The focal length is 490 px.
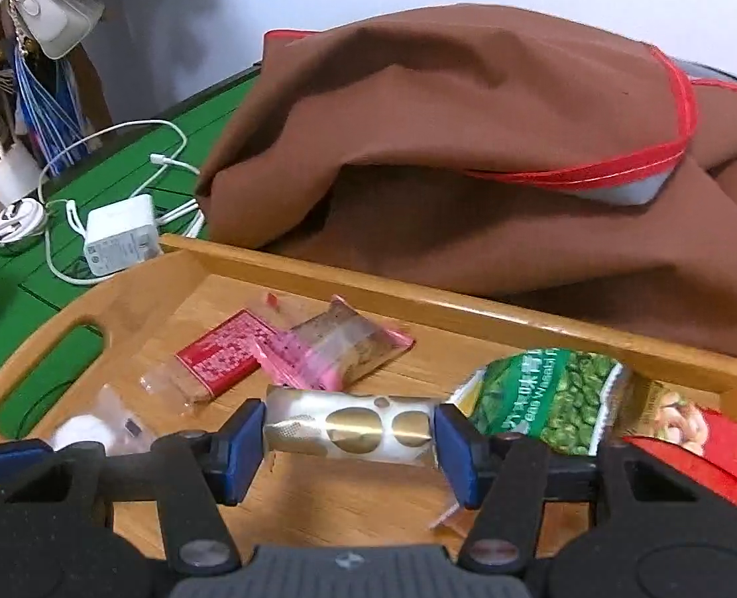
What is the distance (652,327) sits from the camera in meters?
0.211

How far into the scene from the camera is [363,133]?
0.711 feet

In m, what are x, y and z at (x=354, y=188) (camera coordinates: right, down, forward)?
(-0.007, -0.055, 0.242)

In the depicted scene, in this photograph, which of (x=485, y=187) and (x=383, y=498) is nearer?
(x=383, y=498)

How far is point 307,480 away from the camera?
0.617 ft

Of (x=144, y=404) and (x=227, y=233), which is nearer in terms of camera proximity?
(x=144, y=404)

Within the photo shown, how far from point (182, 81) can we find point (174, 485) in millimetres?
1006

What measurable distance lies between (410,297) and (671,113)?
174 millimetres

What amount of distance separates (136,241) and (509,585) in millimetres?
329

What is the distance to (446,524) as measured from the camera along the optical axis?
0.169 m

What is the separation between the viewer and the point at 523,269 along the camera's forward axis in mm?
224

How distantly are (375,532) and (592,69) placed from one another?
0.249 m

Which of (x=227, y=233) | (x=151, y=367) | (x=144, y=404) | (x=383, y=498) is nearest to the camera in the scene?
(x=383, y=498)

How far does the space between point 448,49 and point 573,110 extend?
0.244 ft

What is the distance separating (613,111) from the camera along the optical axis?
0.704 feet

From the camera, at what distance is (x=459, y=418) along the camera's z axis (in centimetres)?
12.3

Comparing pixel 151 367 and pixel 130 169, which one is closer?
pixel 151 367

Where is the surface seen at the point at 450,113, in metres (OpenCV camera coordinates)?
(0.039, -0.088, 0.222)

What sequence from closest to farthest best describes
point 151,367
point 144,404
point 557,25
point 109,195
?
point 144,404 < point 151,367 < point 557,25 < point 109,195

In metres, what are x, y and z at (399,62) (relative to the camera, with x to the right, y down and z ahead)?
(0.018, -0.130, 0.251)

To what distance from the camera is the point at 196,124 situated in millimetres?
550

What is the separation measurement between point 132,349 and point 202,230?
4.75 inches

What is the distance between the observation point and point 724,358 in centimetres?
19.1
